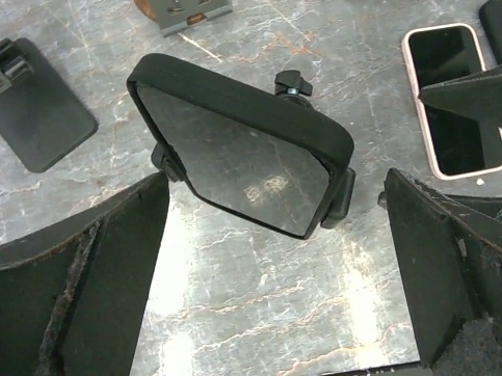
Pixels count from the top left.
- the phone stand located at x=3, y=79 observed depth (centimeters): 29.1
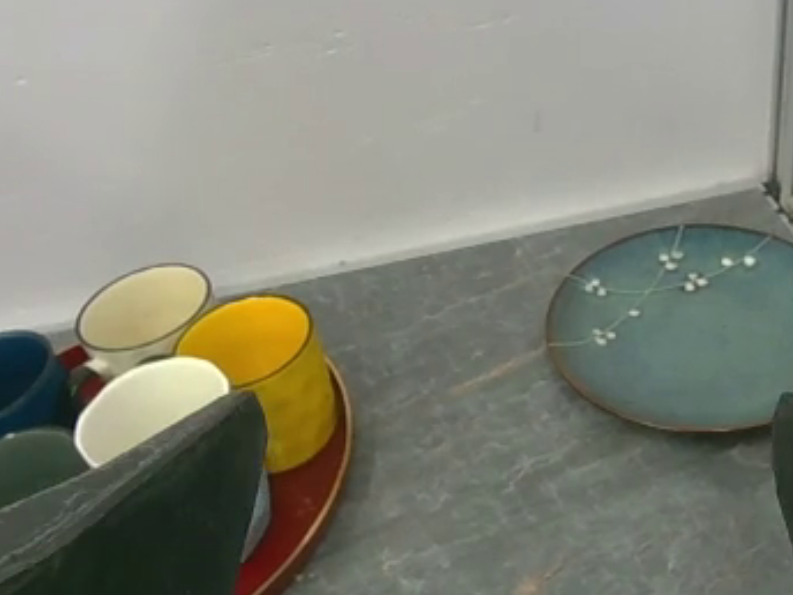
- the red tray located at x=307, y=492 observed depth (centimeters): 55.7
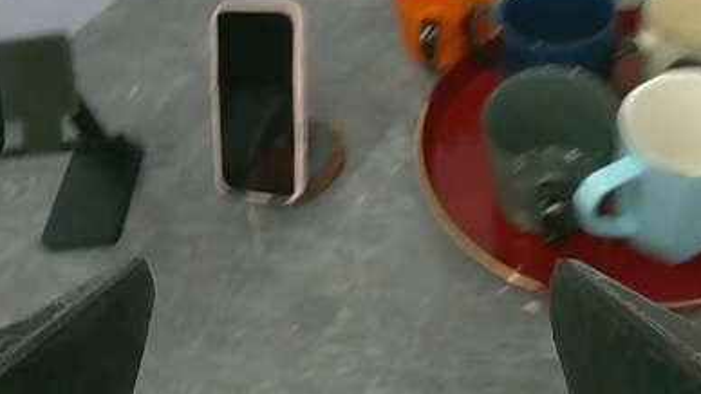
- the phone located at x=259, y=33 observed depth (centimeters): 52.6
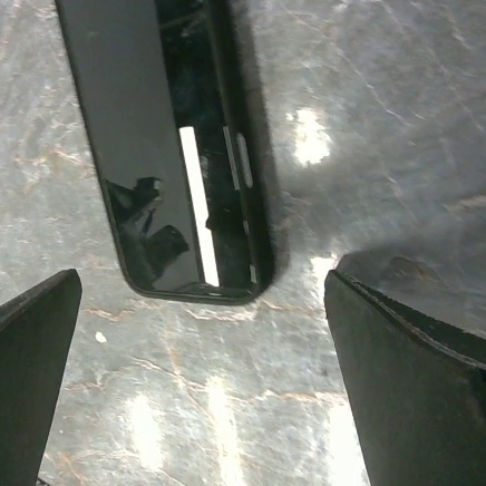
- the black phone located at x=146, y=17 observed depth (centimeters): 15.2
